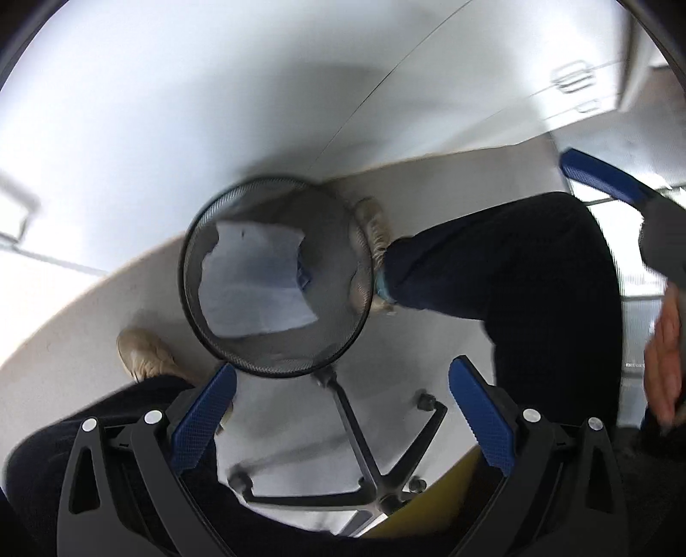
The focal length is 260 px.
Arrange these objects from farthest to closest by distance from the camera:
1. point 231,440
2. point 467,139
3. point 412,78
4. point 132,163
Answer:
point 467,139, point 231,440, point 412,78, point 132,163

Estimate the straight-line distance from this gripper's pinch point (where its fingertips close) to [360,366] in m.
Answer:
0.552

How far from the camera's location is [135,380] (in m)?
0.379

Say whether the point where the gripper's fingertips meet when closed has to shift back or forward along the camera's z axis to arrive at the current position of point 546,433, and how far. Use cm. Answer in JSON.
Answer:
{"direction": "back", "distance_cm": 7.9}

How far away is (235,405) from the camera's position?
0.522 metres

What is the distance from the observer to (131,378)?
40.1 cm

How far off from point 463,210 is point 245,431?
0.929m

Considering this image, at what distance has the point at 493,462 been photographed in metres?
0.061

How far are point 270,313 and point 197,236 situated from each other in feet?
0.661

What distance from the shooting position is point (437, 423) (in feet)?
1.995

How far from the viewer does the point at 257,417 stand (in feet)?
1.777

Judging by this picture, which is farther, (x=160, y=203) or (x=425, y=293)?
(x=425, y=293)

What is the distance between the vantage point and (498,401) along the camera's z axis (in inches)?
2.80

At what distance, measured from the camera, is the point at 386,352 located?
690 millimetres

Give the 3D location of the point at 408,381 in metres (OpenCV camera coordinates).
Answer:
(0.193, 0.281, 0.722)

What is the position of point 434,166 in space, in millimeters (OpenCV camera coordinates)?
(299, -389, 765)

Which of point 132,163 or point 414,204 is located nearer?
point 132,163

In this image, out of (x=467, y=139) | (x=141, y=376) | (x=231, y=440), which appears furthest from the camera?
(x=467, y=139)

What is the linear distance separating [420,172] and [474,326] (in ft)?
1.850

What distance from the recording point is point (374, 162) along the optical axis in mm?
600

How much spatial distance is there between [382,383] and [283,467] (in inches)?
14.13

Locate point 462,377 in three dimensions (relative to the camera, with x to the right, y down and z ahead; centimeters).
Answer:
(4.8, 3.7, 9.4)

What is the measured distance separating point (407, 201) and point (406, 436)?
71.5 centimetres

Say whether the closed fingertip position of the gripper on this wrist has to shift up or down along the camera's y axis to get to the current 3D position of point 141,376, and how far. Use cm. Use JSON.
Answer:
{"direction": "down", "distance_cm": 14.1}

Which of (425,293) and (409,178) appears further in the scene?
(409,178)

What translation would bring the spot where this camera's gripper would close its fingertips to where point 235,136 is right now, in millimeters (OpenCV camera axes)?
(-106, -182, 84)

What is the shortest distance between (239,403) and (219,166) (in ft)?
1.624
